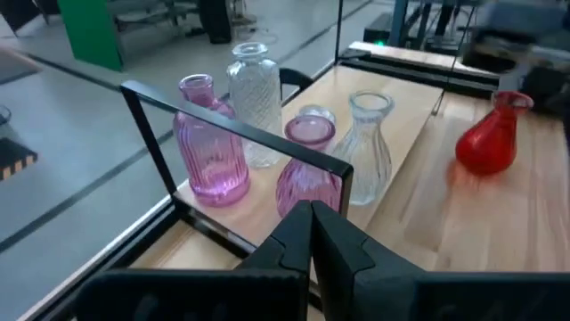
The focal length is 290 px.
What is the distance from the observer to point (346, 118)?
0.423 metres

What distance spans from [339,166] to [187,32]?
3968 mm

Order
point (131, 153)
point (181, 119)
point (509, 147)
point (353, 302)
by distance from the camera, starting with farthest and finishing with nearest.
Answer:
1. point (131, 153)
2. point (509, 147)
3. point (181, 119)
4. point (353, 302)

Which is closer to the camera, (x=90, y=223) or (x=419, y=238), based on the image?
(x=419, y=238)

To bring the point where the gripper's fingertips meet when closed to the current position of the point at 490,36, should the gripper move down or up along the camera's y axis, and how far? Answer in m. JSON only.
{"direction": "up", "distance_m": 0.085}

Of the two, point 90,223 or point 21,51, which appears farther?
point 21,51

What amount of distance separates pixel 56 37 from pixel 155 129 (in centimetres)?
281.8

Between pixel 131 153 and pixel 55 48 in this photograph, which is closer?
pixel 131 153

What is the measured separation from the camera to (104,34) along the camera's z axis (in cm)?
264.8

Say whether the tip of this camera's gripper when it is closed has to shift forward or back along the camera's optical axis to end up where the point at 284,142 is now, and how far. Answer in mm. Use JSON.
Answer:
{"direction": "forward", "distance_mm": 50}

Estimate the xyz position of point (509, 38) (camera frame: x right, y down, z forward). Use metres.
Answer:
(0.112, -0.062, 0.143)

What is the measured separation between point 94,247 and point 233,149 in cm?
138.5

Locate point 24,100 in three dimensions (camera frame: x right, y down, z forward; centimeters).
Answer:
(-218.9, -52.0, 238.0)

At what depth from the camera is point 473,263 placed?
0.292 metres

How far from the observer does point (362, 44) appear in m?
0.724

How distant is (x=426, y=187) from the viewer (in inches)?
14.68

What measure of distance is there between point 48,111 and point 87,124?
0.465m

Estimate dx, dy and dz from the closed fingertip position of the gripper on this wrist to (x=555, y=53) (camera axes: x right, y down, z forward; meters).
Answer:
(0.128, -0.076, 0.038)

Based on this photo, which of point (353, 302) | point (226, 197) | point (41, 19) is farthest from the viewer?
point (41, 19)

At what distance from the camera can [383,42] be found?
190.9 cm

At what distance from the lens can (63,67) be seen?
2872 mm

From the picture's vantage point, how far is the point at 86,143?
1.926m

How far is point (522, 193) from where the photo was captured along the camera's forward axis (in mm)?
358

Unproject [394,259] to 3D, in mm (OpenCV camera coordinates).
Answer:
(24, 21, 63)

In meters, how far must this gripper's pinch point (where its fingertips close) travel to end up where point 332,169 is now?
0.039

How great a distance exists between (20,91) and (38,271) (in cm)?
210.6

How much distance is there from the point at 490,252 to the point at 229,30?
344.6 cm
